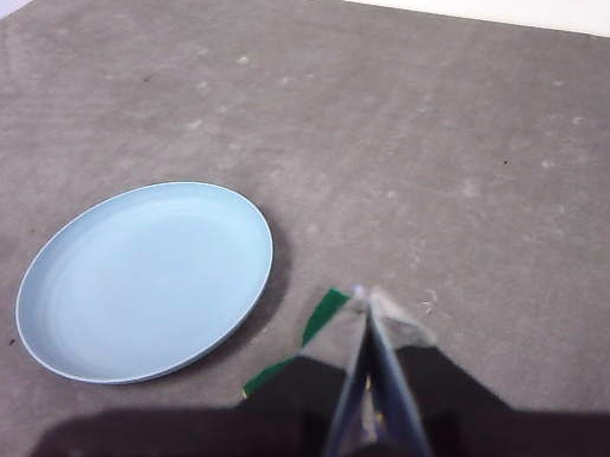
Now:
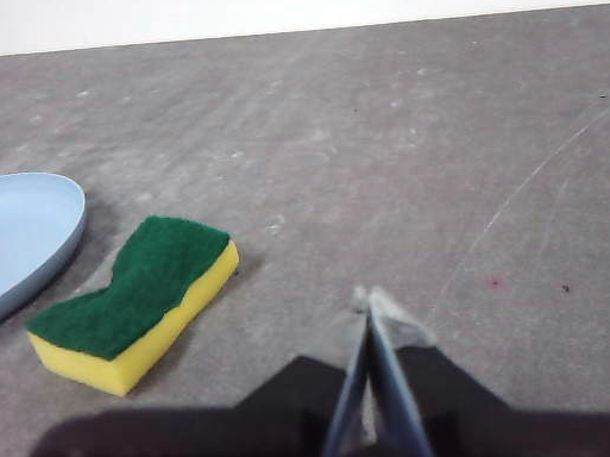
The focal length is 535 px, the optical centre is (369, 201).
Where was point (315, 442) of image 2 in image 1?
on the gripper
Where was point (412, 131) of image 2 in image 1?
[561, 210]
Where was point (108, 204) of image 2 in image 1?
[281, 227]
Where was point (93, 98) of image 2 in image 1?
[252, 69]
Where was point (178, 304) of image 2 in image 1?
hidden
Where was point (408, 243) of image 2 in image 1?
[549, 363]
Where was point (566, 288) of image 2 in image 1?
out of view
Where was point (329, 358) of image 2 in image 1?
on the gripper
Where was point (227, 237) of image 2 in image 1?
hidden
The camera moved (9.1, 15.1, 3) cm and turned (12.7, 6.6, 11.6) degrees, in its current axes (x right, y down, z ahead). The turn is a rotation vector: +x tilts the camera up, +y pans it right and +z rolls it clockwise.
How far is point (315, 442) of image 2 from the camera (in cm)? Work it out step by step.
In image 1: it moves with the camera, so can't triangulate
Depth ≈ 6.8 cm
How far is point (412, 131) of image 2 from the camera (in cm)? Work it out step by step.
In image 1: (561, 210)
Lens distortion: small
With the camera's turn undone = (561, 210) rotated by (-12.7, -6.6, -11.6) degrees = (507, 295)
Disparity in y = 295 − 131 = 164 px
Pixels from centre = 295 − 201 = 94 px
Depth = (focal length × move down − pixels from centre × move ahead) / disparity = (535 × 15.1 − 94 × 3) / 164 = (8078.5 − 282) / 164 = 7796.5 / 164 = 47.5 cm
